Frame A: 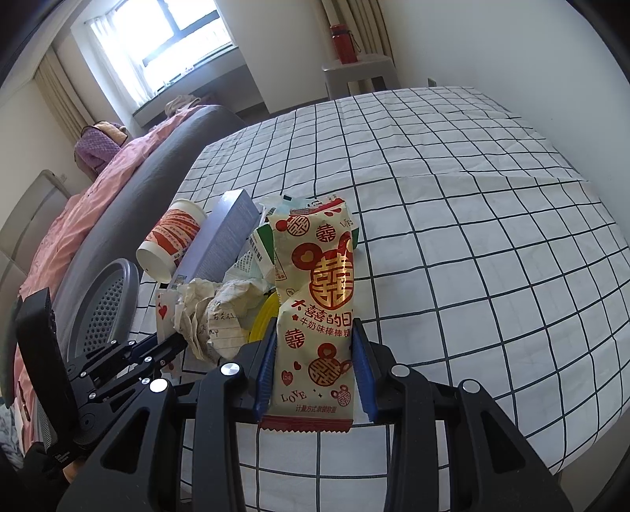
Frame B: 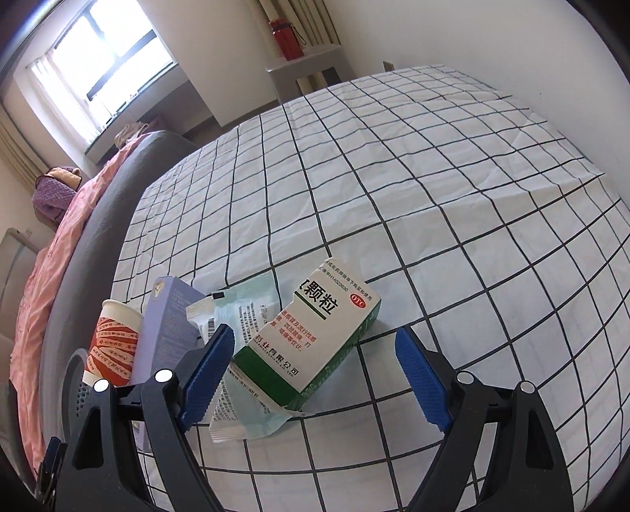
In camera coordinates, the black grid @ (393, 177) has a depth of 20.0 centimetres.
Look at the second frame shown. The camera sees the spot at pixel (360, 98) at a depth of 31.4 centimetres.
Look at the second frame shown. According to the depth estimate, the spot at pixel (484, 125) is 20.3 centimetres from the camera.
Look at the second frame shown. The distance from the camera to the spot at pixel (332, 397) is 13.2 centimetres.
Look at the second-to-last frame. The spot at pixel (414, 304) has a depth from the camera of 17.2 centimetres.
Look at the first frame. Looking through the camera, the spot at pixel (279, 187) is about 31.4 centimetres away.
